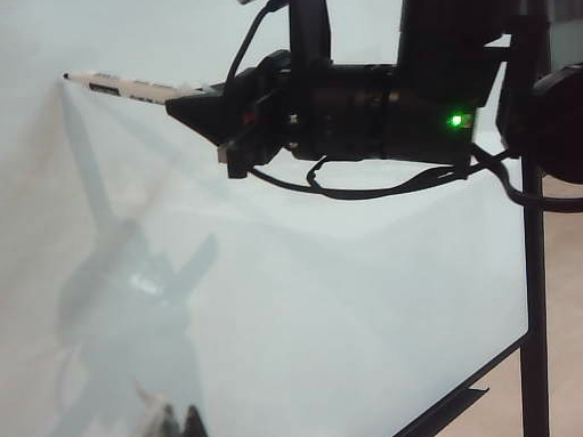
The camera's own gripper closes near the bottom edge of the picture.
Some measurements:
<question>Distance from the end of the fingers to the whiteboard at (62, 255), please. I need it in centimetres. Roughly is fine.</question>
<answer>37 centimeters</answer>
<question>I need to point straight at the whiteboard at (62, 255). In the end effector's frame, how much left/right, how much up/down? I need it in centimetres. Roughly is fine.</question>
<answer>left 13 centimeters / down 16 centimeters</answer>
